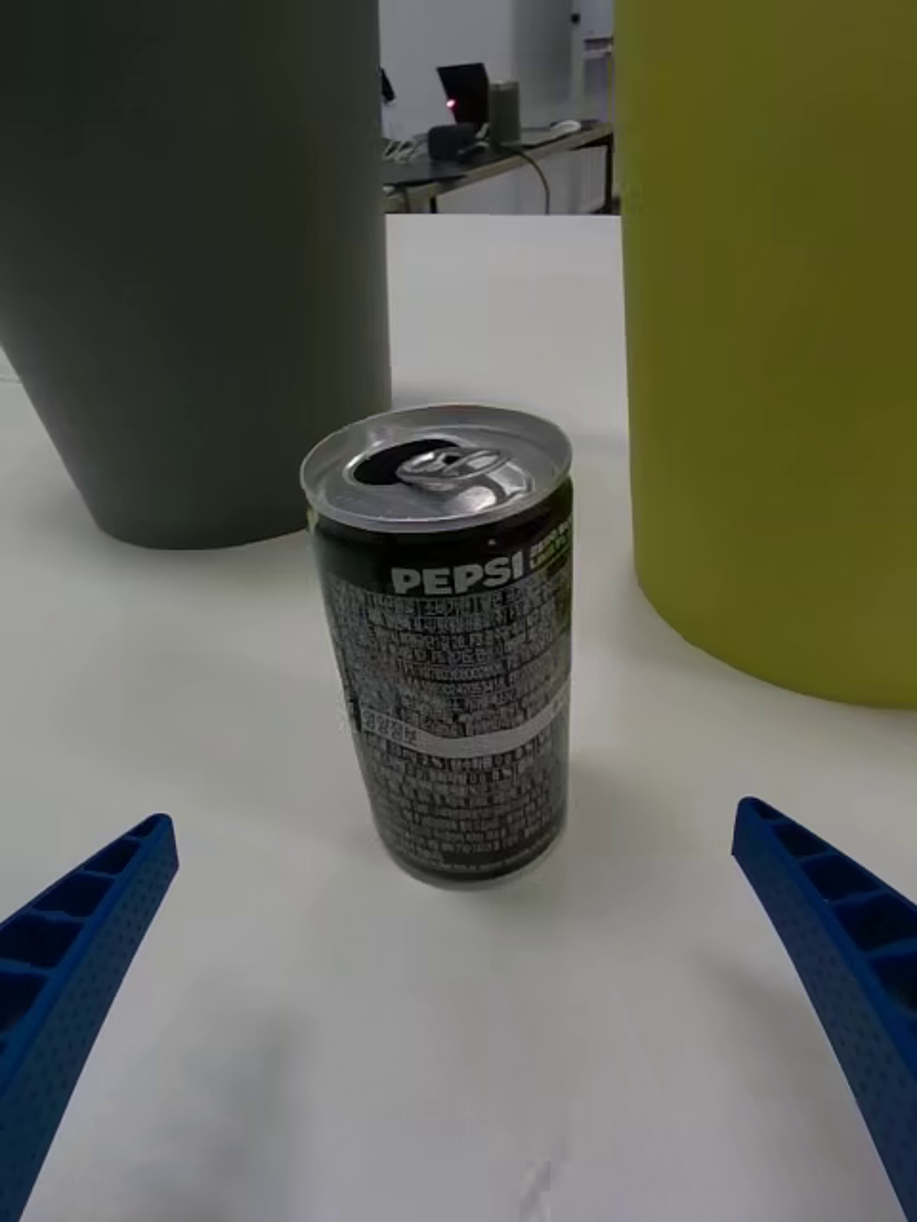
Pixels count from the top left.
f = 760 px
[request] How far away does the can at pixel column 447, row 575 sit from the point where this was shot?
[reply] About 13.0 centimetres from the camera.
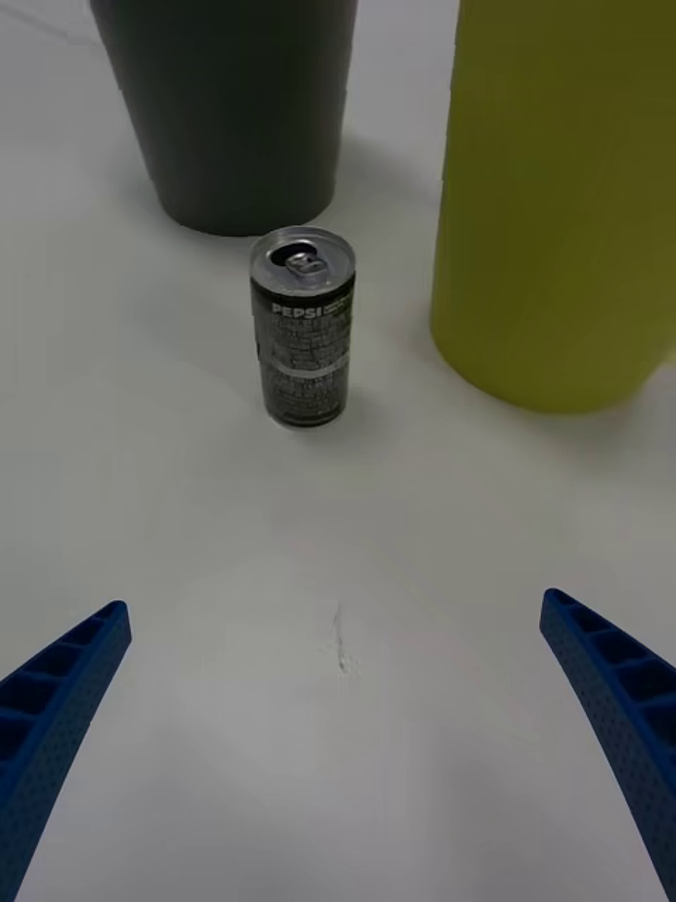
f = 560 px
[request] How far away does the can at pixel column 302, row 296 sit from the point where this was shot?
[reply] About 25.3 centimetres from the camera.
